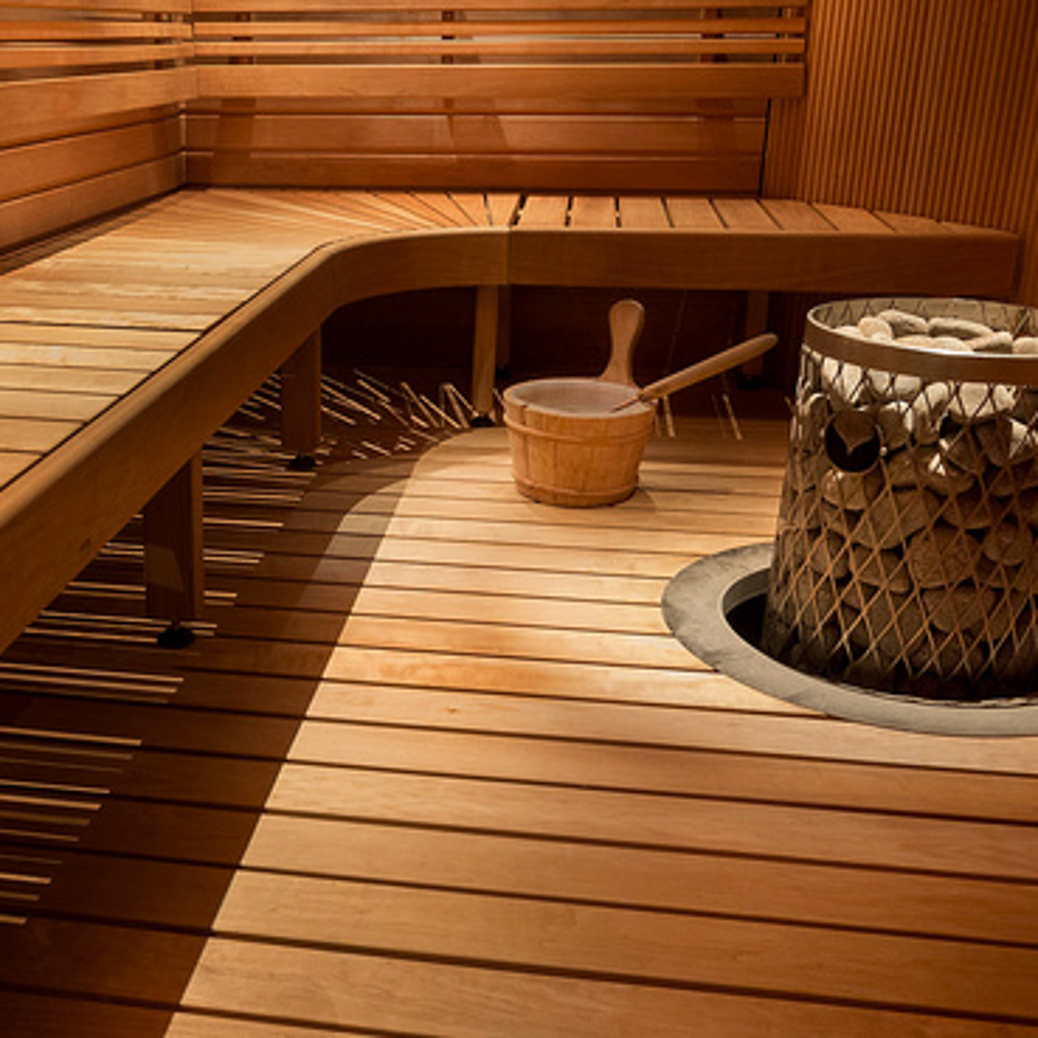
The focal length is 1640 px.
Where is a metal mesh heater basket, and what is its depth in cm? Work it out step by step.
Position in the image: (935, 496)
Edge pixels: (881, 690), (983, 302)
Size in the image = √((983 - 881)² + (690 - 302)²) = 401 px
Real size ≈ 52.1 cm
Depth = focal length · real size / size in the image = 1640 · 52.1 / 401 = 213.1 cm
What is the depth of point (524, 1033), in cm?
159.7
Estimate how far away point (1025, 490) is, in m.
2.045
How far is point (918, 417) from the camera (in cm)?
203.9
